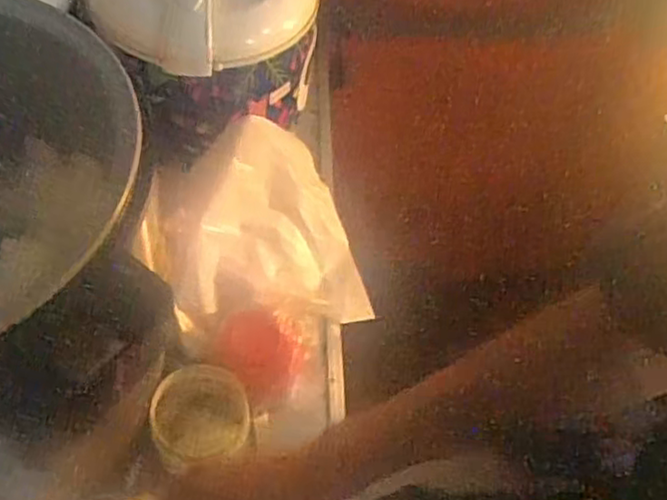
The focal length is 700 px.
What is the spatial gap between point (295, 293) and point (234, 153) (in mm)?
168

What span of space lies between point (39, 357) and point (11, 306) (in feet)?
0.168

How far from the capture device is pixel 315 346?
720 millimetres

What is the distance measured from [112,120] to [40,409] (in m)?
0.255

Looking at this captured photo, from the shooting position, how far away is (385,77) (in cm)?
112.2

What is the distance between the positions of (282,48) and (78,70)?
277mm

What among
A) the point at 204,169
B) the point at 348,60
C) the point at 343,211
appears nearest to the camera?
the point at 204,169

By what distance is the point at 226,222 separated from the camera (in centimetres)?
75.7

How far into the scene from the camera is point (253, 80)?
2.473 ft

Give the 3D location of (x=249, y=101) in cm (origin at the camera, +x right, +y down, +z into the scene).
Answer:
(-9.4, -16.6, 76.7)

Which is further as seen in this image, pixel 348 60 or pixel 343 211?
pixel 343 211

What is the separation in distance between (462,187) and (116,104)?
53.47 inches

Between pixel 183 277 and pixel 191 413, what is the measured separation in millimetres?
140

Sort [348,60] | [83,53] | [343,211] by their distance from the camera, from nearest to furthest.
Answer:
[83,53] → [348,60] → [343,211]

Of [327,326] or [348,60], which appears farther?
[348,60]

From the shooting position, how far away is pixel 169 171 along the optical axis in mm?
704

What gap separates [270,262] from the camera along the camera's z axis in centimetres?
77.6

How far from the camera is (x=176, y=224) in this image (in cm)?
70.0

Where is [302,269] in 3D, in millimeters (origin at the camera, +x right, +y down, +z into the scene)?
(-36, 22, 795)

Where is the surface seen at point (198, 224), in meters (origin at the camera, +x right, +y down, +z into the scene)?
(-0.143, -0.027, 0.728)

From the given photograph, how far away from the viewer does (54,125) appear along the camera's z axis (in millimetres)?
567

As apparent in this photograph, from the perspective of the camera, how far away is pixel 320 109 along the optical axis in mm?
994

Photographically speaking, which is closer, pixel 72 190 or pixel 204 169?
pixel 72 190
